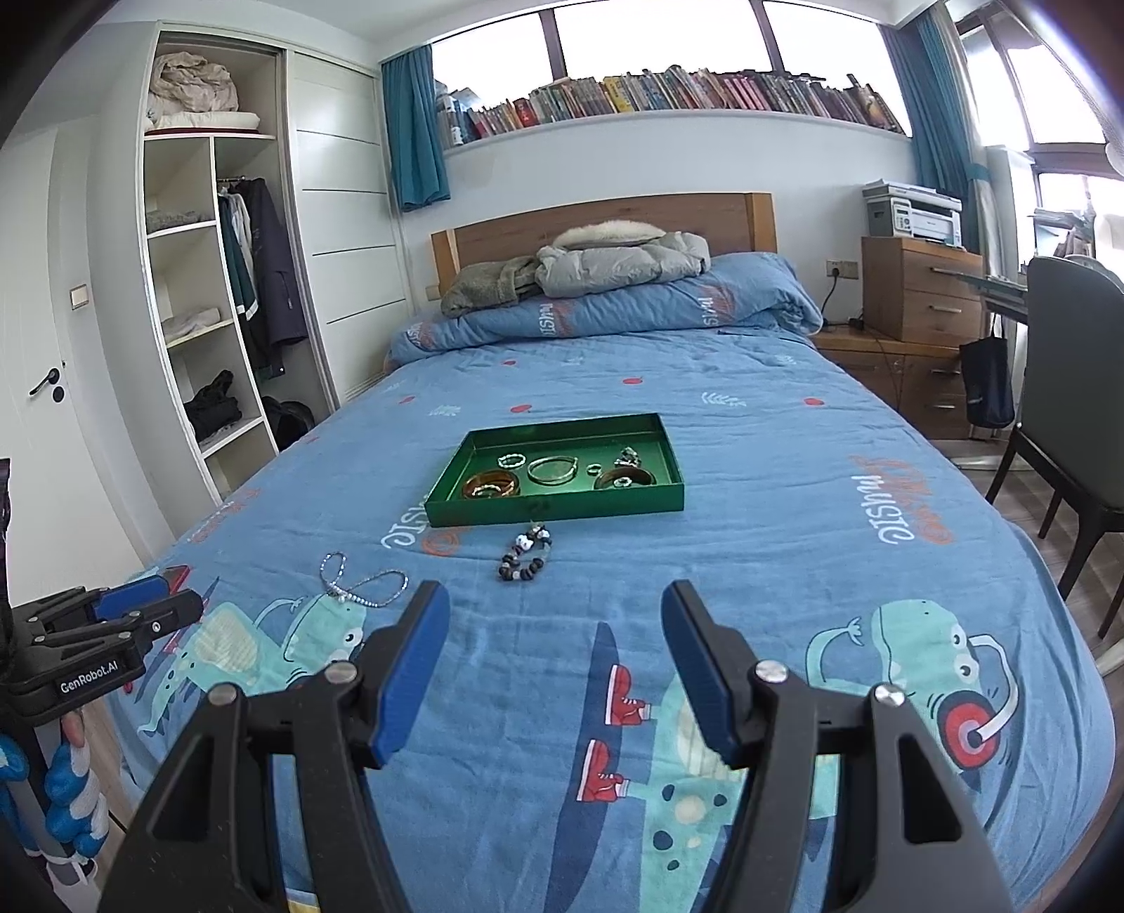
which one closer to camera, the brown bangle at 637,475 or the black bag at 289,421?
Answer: brown bangle
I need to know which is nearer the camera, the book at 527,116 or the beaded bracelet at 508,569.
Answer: beaded bracelet
